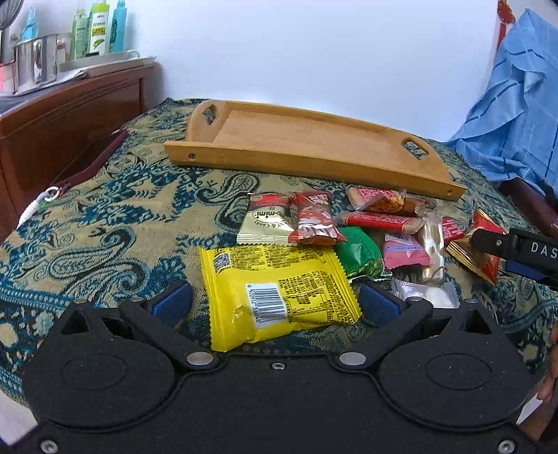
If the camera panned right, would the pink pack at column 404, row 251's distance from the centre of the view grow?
No.
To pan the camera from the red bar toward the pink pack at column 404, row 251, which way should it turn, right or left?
Right.
